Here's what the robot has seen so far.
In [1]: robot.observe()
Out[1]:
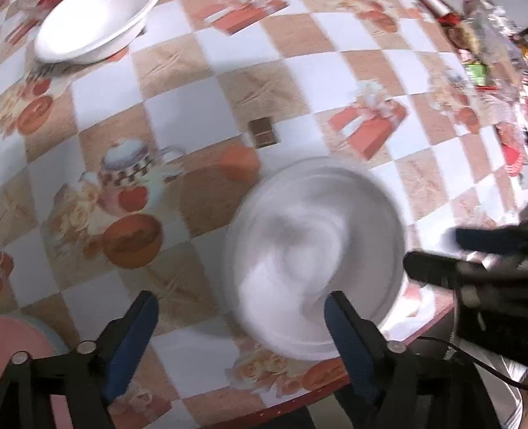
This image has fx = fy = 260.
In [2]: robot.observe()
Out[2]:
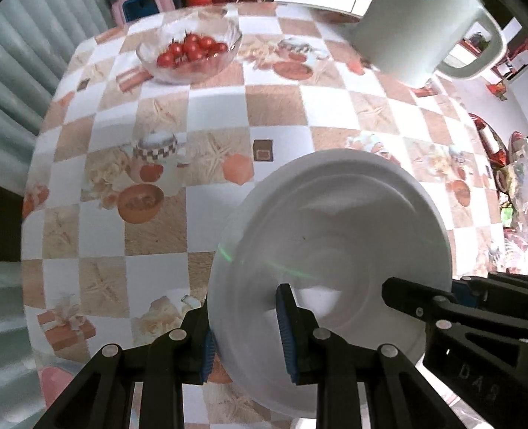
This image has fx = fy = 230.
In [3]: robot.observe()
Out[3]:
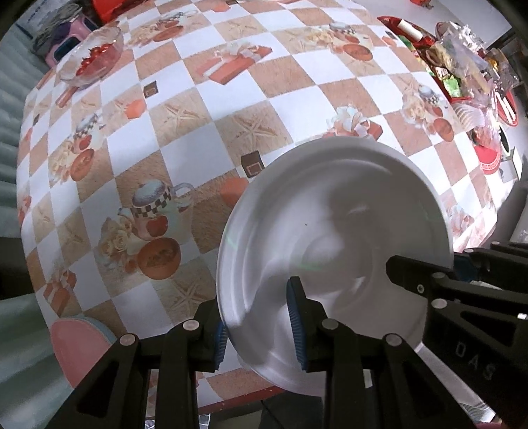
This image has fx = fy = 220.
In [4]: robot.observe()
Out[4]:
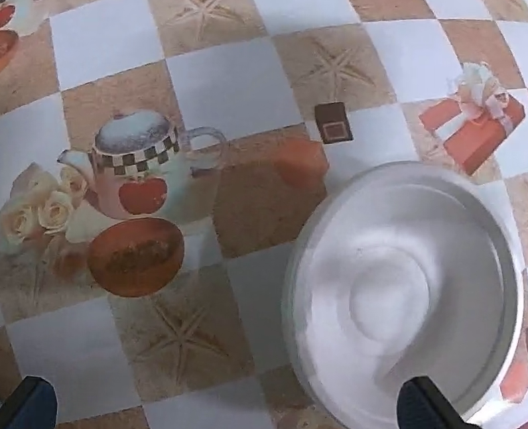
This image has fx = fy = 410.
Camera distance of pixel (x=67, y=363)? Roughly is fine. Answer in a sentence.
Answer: Pixel (x=67, y=363) is at a depth of 7 inches.
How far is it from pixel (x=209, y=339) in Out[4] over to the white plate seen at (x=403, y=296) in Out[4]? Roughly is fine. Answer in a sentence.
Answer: distance from pixel (x=209, y=339) in Out[4] to the white plate seen at (x=403, y=296) in Out[4] is roughly 4 inches
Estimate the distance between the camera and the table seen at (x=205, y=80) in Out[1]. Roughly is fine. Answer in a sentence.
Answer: The z-distance from the camera to the table seen at (x=205, y=80) in Out[1] is 7 inches.
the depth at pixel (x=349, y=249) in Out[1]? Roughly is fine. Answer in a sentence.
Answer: The distance between the lens and pixel (x=349, y=249) in Out[1] is 8 inches.
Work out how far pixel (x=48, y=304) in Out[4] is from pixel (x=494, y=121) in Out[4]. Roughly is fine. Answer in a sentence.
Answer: The direct distance between pixel (x=48, y=304) in Out[4] and pixel (x=494, y=121) in Out[4] works out to 12 inches.
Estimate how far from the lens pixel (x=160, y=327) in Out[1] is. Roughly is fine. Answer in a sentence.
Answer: Pixel (x=160, y=327) in Out[1] lies at roughly 7 inches from the camera.
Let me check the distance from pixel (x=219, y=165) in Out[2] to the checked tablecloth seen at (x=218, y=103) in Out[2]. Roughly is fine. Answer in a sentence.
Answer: A straight line from pixel (x=219, y=165) in Out[2] to the checked tablecloth seen at (x=218, y=103) in Out[2] would be 3 inches long.
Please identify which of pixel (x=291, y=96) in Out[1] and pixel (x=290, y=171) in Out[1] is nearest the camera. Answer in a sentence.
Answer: Pixel (x=291, y=96) in Out[1] and pixel (x=290, y=171) in Out[1] differ in depth, and the closer of them is pixel (x=290, y=171) in Out[1].
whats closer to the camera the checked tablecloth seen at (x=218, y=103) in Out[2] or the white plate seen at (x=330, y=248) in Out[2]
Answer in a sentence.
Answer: When the checked tablecloth seen at (x=218, y=103) in Out[2] and the white plate seen at (x=330, y=248) in Out[2] are compared by distance to the camera, the closer is the white plate.
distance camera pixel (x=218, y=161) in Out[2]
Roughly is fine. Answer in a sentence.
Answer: Seen from the camera, pixel (x=218, y=161) in Out[2] lies at a depth of 8 inches.
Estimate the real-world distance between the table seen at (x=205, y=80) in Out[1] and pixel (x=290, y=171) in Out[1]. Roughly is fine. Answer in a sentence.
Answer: The table seen at (x=205, y=80) in Out[1] and pixel (x=290, y=171) in Out[1] sit about 5 inches from each other.
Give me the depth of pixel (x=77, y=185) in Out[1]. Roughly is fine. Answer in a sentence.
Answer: The image puts pixel (x=77, y=185) in Out[1] at a depth of 7 inches.
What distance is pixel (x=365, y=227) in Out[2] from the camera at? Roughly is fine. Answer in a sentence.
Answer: From where the picture was taken, pixel (x=365, y=227) in Out[2] is about 5 inches away.
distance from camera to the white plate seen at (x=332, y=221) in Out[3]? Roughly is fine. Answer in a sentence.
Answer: The white plate seen at (x=332, y=221) in Out[3] lies at roughly 5 inches from the camera.
